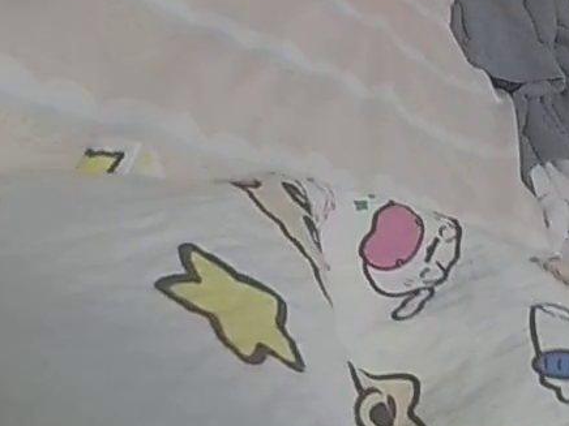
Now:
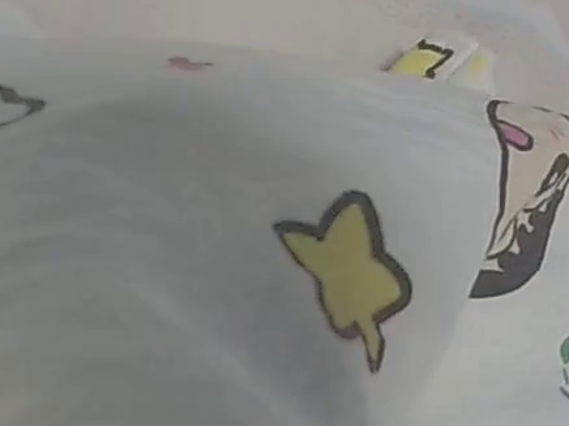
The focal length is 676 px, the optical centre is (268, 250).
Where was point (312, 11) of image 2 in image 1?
out of view
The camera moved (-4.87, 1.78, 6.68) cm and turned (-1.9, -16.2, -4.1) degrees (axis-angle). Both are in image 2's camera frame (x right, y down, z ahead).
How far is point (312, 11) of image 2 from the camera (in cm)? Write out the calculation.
In image 1: out of view, so can't triangulate
Depth by eye ≈ 16.1 cm
